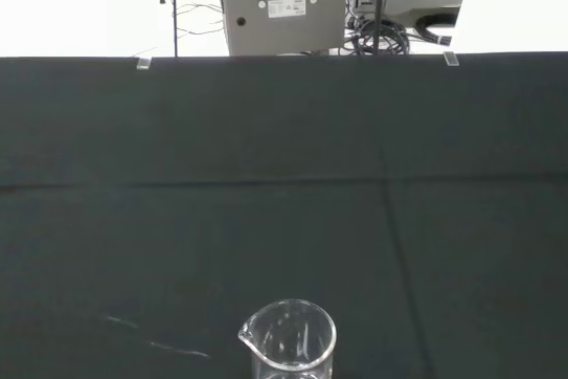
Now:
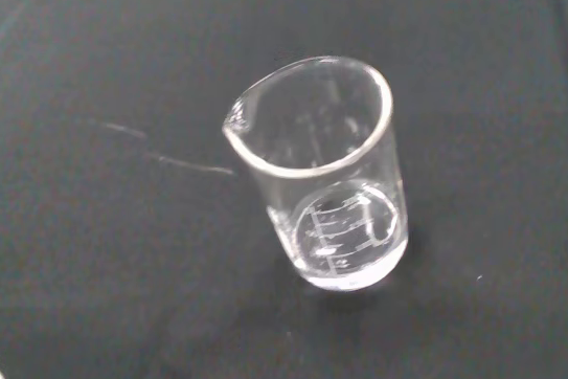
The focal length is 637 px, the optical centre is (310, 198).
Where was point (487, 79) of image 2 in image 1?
[366, 299]
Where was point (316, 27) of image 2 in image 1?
[253, 253]
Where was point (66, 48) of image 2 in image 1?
[59, 252]
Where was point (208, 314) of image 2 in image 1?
out of view
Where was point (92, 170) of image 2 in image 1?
[99, 350]
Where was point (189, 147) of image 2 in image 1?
[173, 335]
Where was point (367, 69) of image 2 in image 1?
[322, 307]
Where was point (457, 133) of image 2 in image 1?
[351, 334]
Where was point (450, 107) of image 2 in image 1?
[345, 316]
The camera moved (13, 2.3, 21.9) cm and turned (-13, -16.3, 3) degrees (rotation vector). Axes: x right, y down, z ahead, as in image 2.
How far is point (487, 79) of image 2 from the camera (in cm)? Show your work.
In image 1: (366, 299)
Lens distortion: small
Corrected for the turn = (366, 299) rotated by (13, 16.3, -3) degrees = (560, 146)
Shift in x = 560 − 487 = 73 px
Pixels from centre = 560 − 310 = 250 px
Depth = (focal length × move right − pixels from centre × move ahead) / shift = (637 × 13 − 250 × 21.9) / 73 = (8281 − 5475) / 73 = 2806 / 73 = 38.4 cm
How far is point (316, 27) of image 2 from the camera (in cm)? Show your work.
In image 1: (253, 253)
Lens distortion: small
Corrected for the turn = (253, 253) rotated by (13, 16.3, -3) degrees = (436, 105)
Shift in x = 436 − 316 = 120 px
Pixels from centre = 436 − 310 = 126 px
Depth = (focal length × move right − pixels from centre × move ahead) / shift = (637 × 13 − 126 × 21.9) / 120 = (8281 − 2759.4) / 120 = 5521.6 / 120 = 46.0 cm
